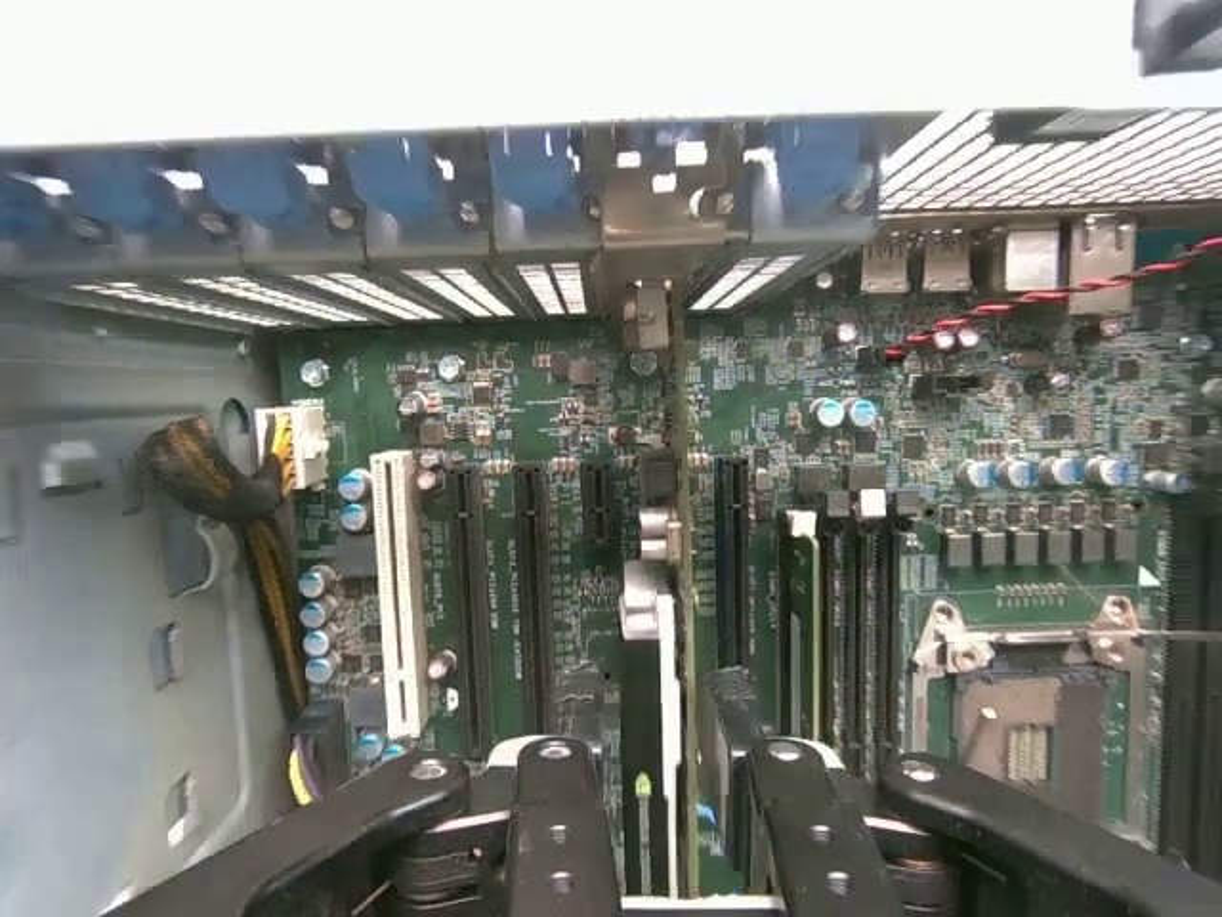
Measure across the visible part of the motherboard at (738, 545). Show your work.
True span ≈ 27.5 cm
Edge pixels: (297, 537), (1167, 554)
Apparent span = sqrt((1167 - 297)^2 + (554 - 537)^2) = 870 px
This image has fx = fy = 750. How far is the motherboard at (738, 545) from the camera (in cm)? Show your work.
Depth = focal length * true span / apparent span = 750 * 27.5 / 870 = 23.7 cm
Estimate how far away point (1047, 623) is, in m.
0.238
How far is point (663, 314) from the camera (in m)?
0.161
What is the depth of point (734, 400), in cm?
23.1
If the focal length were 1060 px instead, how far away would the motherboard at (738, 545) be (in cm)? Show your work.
Depth = focal length * true span / apparent span = 1060 * 27.5 / 870 = 33.5 cm
